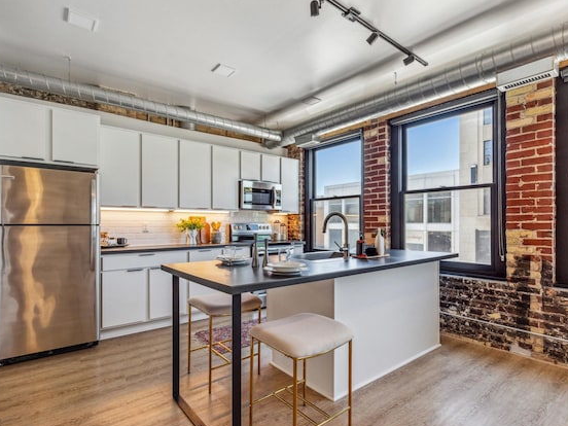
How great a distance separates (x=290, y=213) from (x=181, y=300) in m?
2.50

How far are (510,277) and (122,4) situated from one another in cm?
405

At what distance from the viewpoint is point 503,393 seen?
2.40 metres

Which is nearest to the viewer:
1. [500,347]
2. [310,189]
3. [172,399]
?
[172,399]

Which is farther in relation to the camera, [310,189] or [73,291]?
[310,189]

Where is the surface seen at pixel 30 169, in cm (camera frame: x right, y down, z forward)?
(-228, -39, 281)

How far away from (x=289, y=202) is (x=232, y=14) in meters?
3.36

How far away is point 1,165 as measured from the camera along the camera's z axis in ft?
8.87

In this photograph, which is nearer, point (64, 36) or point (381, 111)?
point (64, 36)

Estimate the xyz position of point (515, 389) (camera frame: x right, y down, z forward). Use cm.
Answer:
(170, 130, 246)

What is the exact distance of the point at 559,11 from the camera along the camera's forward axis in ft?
8.23

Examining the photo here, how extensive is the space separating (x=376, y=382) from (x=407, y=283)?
35.1 inches

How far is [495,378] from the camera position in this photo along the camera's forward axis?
8.65 feet

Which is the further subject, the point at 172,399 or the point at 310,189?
the point at 310,189

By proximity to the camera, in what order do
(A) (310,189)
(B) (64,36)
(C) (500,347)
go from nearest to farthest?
(B) (64,36) → (C) (500,347) → (A) (310,189)

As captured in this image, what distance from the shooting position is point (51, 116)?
3.03m

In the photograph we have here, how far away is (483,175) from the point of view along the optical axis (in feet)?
11.7

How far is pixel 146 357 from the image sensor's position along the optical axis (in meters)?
2.93

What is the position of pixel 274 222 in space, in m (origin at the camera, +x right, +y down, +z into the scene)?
(-0.18, 0.18, 5.74)

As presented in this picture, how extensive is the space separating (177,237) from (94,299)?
152cm

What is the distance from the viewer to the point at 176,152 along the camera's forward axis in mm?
4194

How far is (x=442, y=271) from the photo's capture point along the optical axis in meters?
3.76

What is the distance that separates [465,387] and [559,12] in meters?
2.88
